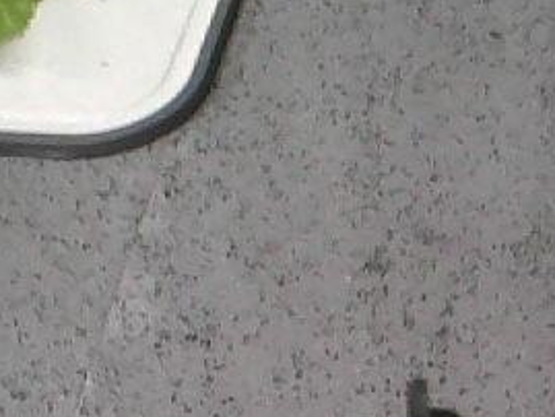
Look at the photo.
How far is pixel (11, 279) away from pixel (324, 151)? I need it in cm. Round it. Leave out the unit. 12
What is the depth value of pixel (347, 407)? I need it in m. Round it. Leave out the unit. 0.30
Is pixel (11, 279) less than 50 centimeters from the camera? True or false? True
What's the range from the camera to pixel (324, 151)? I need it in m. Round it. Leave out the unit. 0.38
